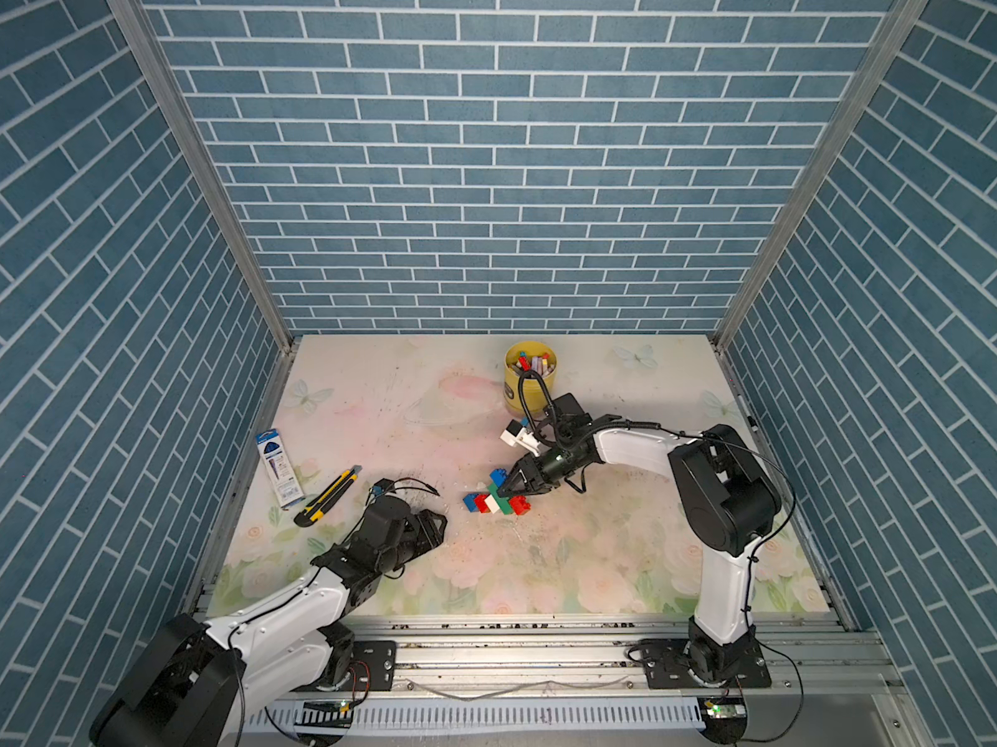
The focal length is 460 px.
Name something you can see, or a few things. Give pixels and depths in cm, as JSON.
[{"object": "white blue pen box", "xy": [283, 477], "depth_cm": 95.9}, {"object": "aluminium base rail", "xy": [457, 673], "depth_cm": 74.7}, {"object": "yellow black utility knife", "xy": [314, 511], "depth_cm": 90.8}]
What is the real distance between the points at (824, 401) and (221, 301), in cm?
125.6
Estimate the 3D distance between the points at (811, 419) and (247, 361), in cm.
124.2
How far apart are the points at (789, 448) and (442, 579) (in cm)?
80.2
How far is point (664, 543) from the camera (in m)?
0.891
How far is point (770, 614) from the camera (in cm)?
82.5
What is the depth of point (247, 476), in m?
1.002
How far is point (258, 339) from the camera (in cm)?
114.0
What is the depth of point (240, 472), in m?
1.039
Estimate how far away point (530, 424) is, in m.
0.893
